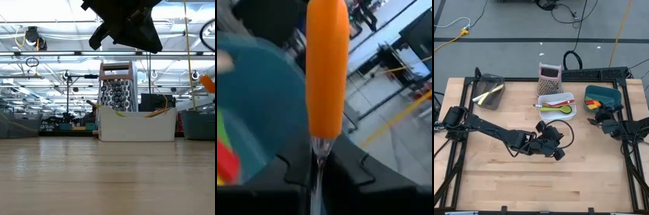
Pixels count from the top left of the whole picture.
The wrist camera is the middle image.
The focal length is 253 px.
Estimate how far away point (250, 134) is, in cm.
25.4
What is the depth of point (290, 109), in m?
0.243
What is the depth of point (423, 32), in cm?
245.0
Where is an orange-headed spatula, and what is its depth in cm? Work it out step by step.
Pixel: (326, 35)
Edge pixels: (306, 89), (344, 89)
Size in pixels = 344 − 306 = 38 px
Physical size ≈ 1.1 cm
Depth = focal length × physical size / size in pixels = 253 × 1.1 / 38 = 7.3 cm
